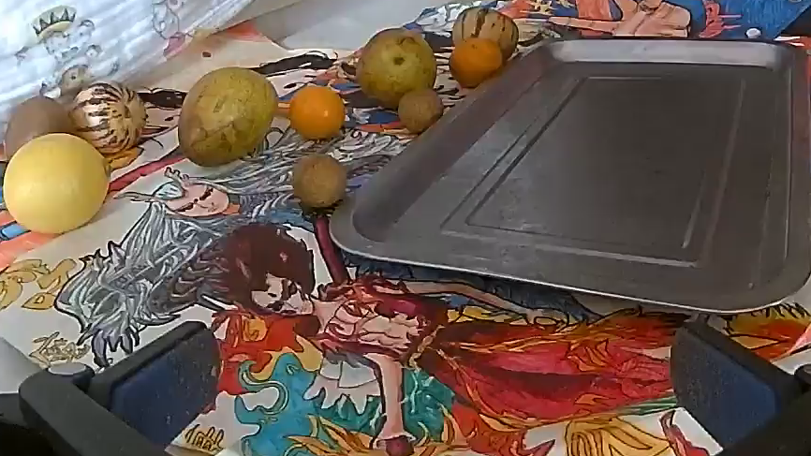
Is the part of the bare metal tray @ <792, 169> lost if only the left half of the frame is kept? -> yes
Should a planner that only sees the right half of the picture be able to grasp the bare metal tray @ <792, 169>? -> yes
Is the fruits @ <228, 114> closest to the right or left edge of the photo? -> left
